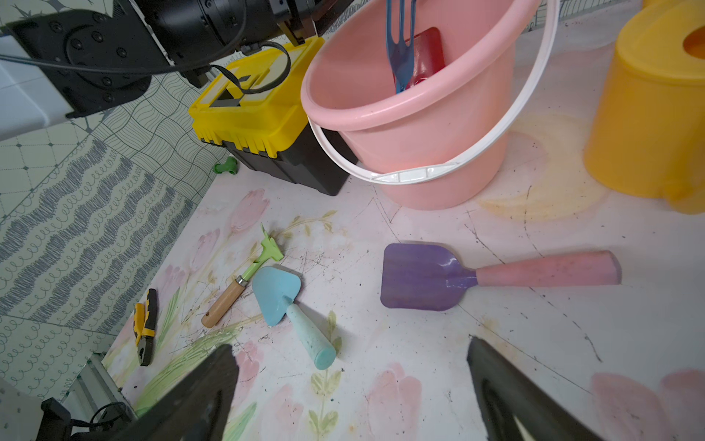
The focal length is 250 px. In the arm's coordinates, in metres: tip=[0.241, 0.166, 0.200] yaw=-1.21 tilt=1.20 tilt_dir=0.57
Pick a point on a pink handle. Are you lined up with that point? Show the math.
Pink handle: at (588, 268)
Going straight down, the gripper lands at: (444, 400)
Offset right in the image ≈ 0.136 m
Offset up in the image ≈ 0.075 m
Image right, in the arm's axes = (cos(yaw), sin(yaw)) = (cos(-1.21), sin(-1.21)) = (0.353, -0.936)
Image up, in the arm's axes = (-sin(yaw), cos(yaw)) = (0.936, 0.353)
Move = offset right × image right + offset up × image up = 0.136 × (0.353, -0.936) + 0.075 × (0.936, 0.353) = (0.118, -0.101) m
Target = tip + move = (0.241, 0.166) + (0.118, -0.101) = (0.359, 0.065) m
Length of the move = √(0.118² + (-0.101)²) = 0.155 m
Lined up (within 0.02 m)? 0.155 ≥ 0.02, so no
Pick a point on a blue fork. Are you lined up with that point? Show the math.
Blue fork: at (400, 52)
Going straight down, the gripper lands at: (444, 400)
Offset right in the image ≈ 0.046 m, after correcting for the viewing angle (in raw pixels, the point is left of the landing spot)
Offset up in the image ≈ 0.317 m
Image right, in the arm's axes = (cos(yaw), sin(yaw)) = (cos(-1.21), sin(-1.21)) = (0.353, -0.936)
Image up, in the arm's axes = (-sin(yaw), cos(yaw)) = (0.936, 0.353)
Move = offset right × image right + offset up × image up = 0.046 × (0.353, -0.936) + 0.317 × (0.936, 0.353) = (0.313, 0.069) m
Target = tip + move = (0.241, 0.166) + (0.313, 0.069) = (0.554, 0.235) m
Length of the move = √(0.313² + 0.069²) = 0.321 m
Lined up (within 0.02 m)? 0.321 ≥ 0.02, so no
